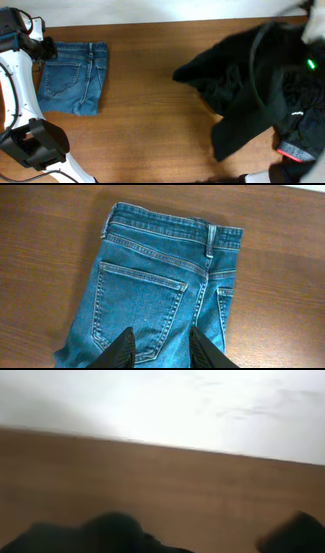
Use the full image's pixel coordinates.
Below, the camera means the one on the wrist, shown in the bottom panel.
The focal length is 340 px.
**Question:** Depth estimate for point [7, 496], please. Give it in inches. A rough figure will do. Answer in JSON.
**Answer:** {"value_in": 26}

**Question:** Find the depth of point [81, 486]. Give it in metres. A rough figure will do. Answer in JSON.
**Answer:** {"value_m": 0.69}

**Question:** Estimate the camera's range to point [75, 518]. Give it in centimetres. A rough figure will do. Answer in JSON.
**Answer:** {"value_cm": 65}

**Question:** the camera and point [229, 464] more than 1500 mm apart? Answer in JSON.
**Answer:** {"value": false}

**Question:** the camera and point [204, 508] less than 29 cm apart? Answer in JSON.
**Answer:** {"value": false}

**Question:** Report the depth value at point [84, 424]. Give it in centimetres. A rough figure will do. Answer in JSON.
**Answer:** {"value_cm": 73}

